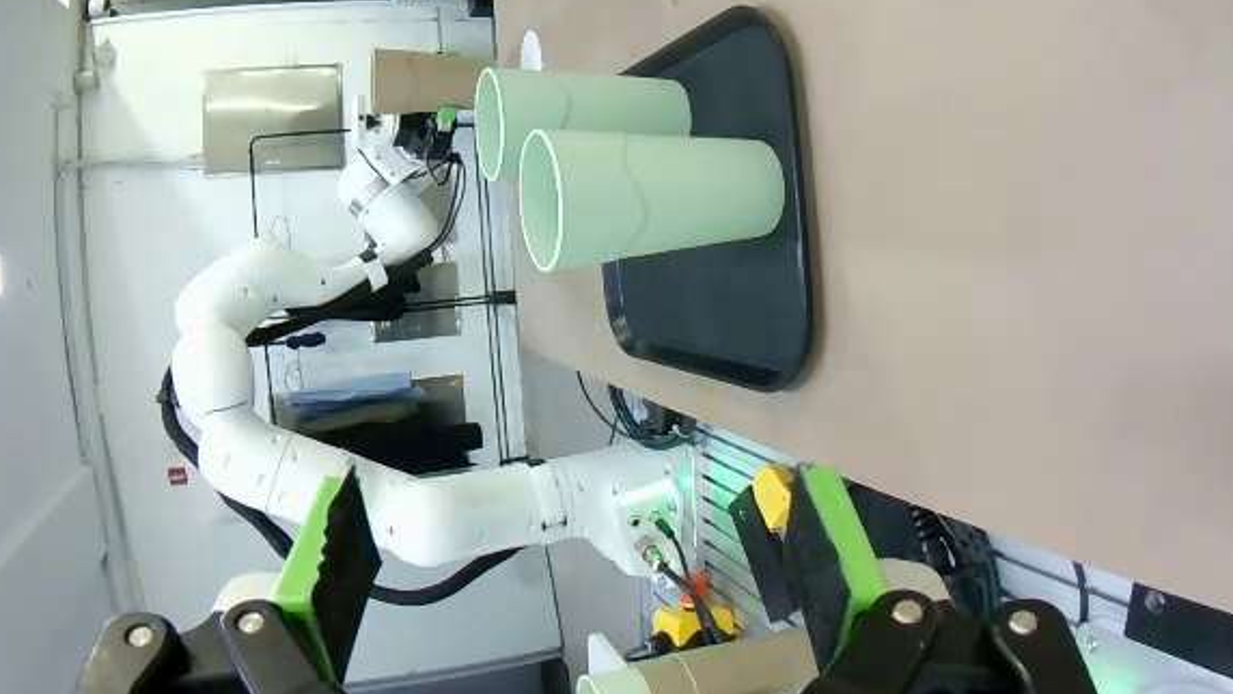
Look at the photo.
Compute the real length of the mint cup at (604, 195).
a. 17 cm
b. 8 cm
c. 80 cm
d. 37 cm

a. 17 cm

I'm wondering whether the mint cup at (604, 195) is less wide than 3 cm.
a. Yes
b. No

b. No

For this image, determine the depth of the mint cup at (604, 195).
a. 26 cm
b. 45 cm
c. 75 cm

b. 45 cm

